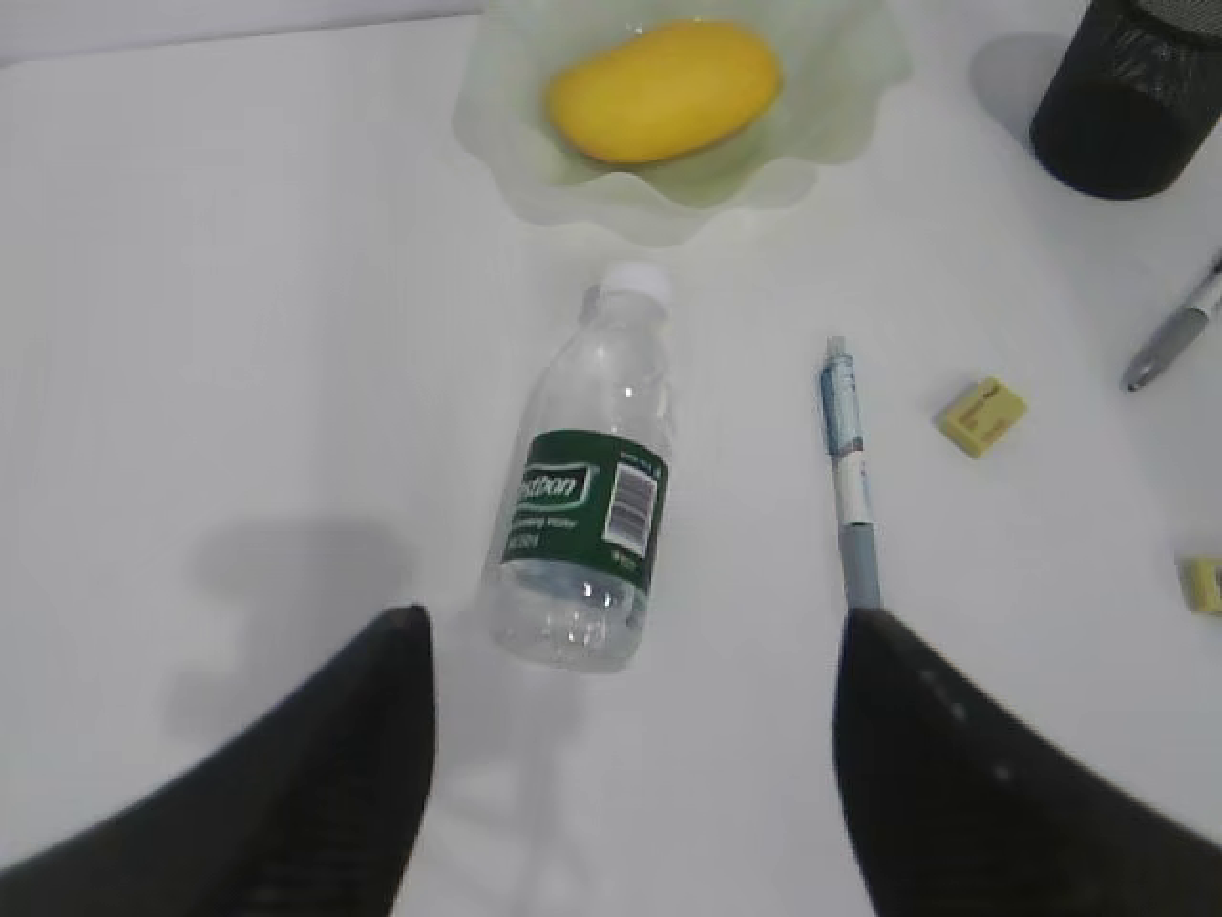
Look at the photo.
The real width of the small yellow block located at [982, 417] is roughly 0.021m.
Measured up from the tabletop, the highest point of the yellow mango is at 0.054m.
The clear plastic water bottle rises 0.055m from the tabletop.
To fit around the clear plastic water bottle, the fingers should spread 0.055m.
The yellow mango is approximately 0.060m in width.
